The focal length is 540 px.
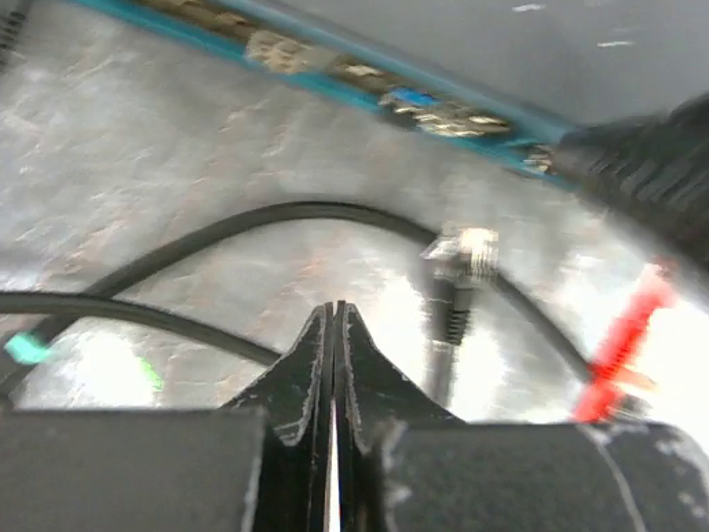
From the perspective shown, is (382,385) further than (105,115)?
No

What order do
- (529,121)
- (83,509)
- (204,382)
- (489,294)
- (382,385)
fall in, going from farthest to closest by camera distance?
1. (489,294)
2. (204,382)
3. (529,121)
4. (382,385)
5. (83,509)

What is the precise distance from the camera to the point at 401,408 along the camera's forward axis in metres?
0.08

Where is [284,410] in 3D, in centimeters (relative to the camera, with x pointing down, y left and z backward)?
(2.1, 1.0, -8.0)

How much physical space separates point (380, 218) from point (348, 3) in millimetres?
72

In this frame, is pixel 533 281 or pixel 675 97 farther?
pixel 533 281

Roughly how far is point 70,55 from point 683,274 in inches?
6.72

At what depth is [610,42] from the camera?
0.16m

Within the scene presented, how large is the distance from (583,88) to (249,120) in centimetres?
10.2

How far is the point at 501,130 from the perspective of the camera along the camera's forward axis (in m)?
0.16

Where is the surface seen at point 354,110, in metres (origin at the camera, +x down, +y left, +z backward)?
(-0.053, 0.000, -0.184)

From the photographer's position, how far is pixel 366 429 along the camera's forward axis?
0.07 m

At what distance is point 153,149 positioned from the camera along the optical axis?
6.49 inches

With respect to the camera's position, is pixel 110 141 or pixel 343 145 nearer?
pixel 110 141

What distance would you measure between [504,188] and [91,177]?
0.14m

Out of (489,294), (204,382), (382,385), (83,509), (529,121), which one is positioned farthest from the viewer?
(489,294)

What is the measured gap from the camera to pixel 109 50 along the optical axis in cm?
15.9

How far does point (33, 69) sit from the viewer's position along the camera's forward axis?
0.501ft

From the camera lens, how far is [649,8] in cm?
16.3

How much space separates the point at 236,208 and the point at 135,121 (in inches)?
1.59

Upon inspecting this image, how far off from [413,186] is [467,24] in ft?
0.20

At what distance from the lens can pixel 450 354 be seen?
0.20 meters

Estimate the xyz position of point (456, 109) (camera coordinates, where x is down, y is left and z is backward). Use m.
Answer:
(-0.044, -0.028, -0.150)
